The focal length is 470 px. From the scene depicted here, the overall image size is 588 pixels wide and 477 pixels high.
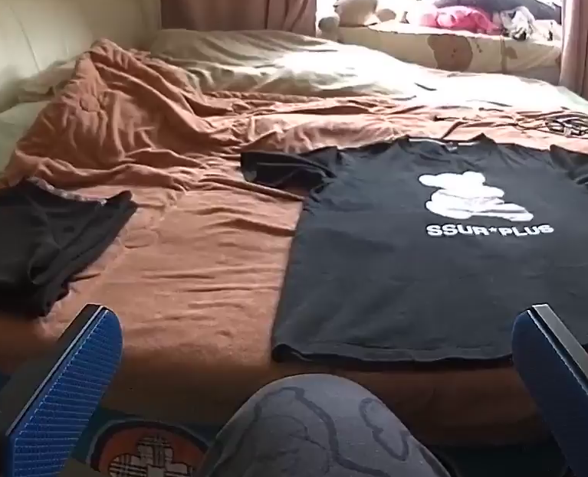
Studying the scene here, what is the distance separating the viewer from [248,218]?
70.1 cm

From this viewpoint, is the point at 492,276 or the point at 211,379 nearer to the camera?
the point at 211,379

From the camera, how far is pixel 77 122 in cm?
87.6

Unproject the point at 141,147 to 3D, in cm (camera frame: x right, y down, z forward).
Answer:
(-31.8, -18.3, 93.3)

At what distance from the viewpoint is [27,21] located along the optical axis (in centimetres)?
102.5

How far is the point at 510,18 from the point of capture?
186.1cm

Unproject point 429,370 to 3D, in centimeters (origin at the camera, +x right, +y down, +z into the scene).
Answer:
(12.2, 12.4, 41.2)

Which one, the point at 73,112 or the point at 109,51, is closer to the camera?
the point at 73,112

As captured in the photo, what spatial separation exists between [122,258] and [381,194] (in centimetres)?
42.8

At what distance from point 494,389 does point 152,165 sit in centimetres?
76.6

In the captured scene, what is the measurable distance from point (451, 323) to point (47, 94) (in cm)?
100.3

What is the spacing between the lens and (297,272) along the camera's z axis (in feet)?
1.833

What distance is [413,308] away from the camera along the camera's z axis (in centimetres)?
48.7

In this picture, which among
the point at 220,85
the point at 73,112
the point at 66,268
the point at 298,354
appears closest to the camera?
the point at 298,354

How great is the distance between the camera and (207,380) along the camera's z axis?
1.400 feet

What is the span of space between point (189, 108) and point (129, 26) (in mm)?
780

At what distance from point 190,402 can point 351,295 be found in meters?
0.206

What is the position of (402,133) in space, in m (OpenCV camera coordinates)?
(0.249, -0.237, 1.040)

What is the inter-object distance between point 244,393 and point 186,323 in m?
0.097

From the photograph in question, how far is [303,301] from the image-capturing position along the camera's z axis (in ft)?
1.658

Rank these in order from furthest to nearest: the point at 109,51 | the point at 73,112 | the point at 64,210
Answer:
the point at 109,51 → the point at 73,112 → the point at 64,210

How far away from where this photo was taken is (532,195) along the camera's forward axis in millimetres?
760

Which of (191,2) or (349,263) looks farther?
(191,2)
